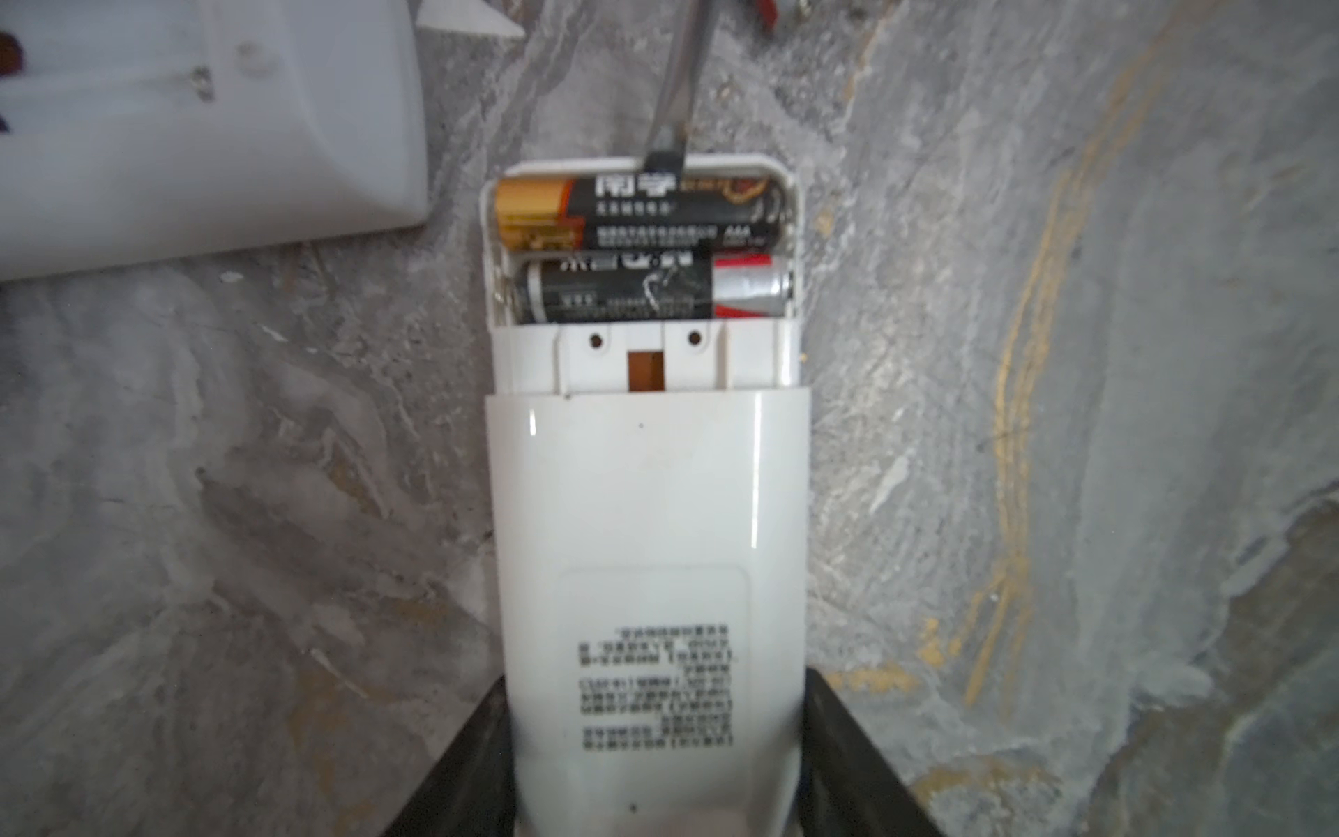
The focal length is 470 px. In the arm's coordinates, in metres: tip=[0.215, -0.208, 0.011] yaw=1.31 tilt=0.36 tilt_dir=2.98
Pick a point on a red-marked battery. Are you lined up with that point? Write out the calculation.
Red-marked battery: pixel (588, 286)
Going straight down, the gripper lands at: (650, 703)
Gap right in the picture ≈ -0.009 m
Gap up in the picture ≈ 0.074 m
Picture right, in the arm's axes = (cos(yaw), sin(yaw)) = (cos(1.31), sin(1.31)) = (0.258, 0.966)
Picture up, in the arm's axes = (-sin(yaw), cos(yaw)) = (-0.966, 0.258)
Move = gap right * picture right + gap up * picture up = -0.009 * (0.258, 0.966) + 0.074 * (-0.966, 0.258) = (-0.074, 0.010) m
Target = tip + move = (0.215, -0.208) + (-0.074, 0.010) = (0.141, -0.198) m
Length of the move = sqrt((-0.074)^2 + 0.010^2) = 0.075 m
Lined up (within 0.02 m)? 0.075 >= 0.02, so no
